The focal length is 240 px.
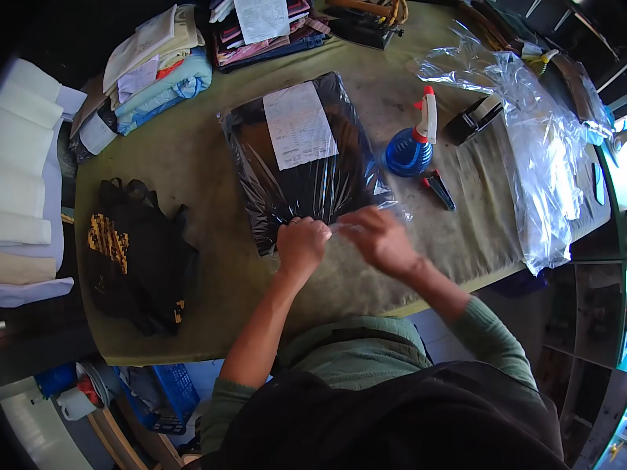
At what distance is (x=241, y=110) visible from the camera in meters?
0.452

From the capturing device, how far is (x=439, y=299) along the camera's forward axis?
0.303 m

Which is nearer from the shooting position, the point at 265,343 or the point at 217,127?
the point at 265,343

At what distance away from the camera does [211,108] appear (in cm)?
49.4

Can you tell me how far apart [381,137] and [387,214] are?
220 mm

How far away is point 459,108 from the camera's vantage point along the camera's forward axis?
1.518 ft

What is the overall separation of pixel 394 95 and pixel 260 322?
0.545 metres

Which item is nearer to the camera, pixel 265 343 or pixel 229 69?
pixel 265 343

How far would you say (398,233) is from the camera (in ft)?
1.075

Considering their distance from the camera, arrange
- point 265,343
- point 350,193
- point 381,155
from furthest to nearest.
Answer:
point 381,155 > point 350,193 > point 265,343

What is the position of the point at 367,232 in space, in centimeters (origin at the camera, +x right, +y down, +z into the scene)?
(7.4, -0.4, 32.3)

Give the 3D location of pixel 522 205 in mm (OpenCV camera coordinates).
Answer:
(504, -83, 423)

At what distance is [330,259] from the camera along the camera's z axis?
45.3cm

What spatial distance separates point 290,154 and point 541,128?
25.64 inches

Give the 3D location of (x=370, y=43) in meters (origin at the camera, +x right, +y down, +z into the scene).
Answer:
(0.136, -0.521, 0.485)

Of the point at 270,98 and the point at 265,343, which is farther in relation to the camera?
the point at 270,98

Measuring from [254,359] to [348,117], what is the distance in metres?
0.437

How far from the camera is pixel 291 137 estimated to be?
41.5 centimetres

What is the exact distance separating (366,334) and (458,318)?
15.1cm

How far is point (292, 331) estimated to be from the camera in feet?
1.555

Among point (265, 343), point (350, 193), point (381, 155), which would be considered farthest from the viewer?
point (381, 155)

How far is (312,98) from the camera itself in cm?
41.8

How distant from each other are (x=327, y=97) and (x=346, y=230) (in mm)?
278
